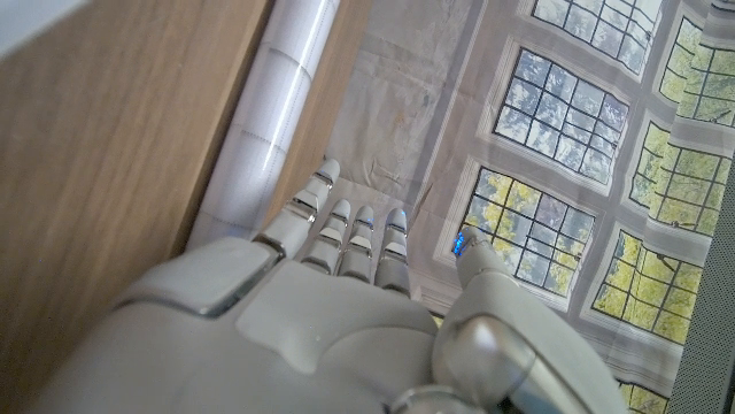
### Work out how far the point at 408,127 is from the camera's viewpoint. (Unit: millimetres)
492mm

### What distance is the point at 365,161 from the camera at? (Unit: millimetres)
491mm

### The point at 368,23 or the flashlight @ 270,109, which one's closer?
the flashlight @ 270,109

### What's the spatial distance between the flashlight @ 270,109 and the point at 572,169? (Unit: millimetres)
587mm

### What's the camera's distance to the point at 254,208? (Unit: millimetres)
154mm

### Camera-to-point at 577,30 range? (Unit: millimetres)
511mm

